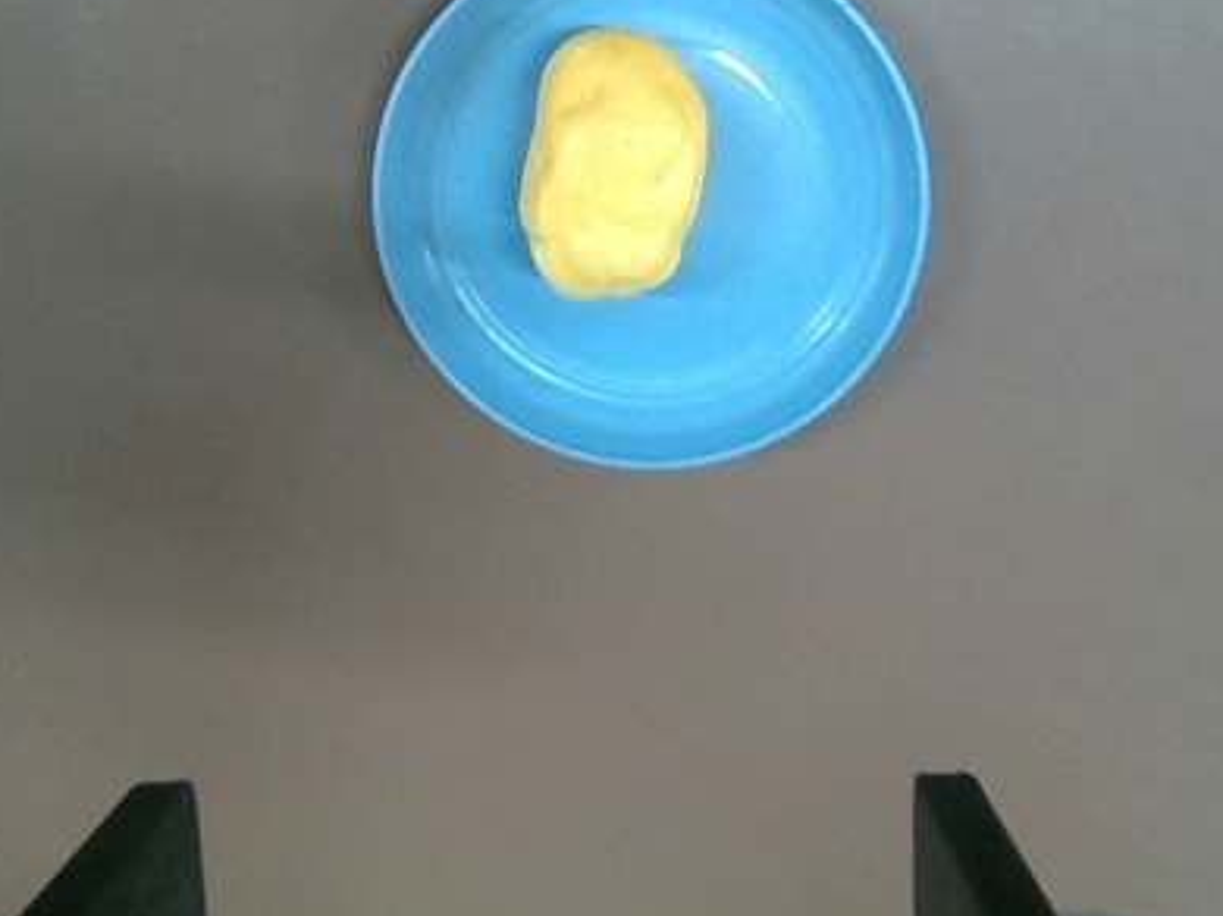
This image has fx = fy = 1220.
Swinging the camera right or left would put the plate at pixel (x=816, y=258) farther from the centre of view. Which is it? left
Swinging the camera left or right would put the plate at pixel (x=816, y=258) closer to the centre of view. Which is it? right
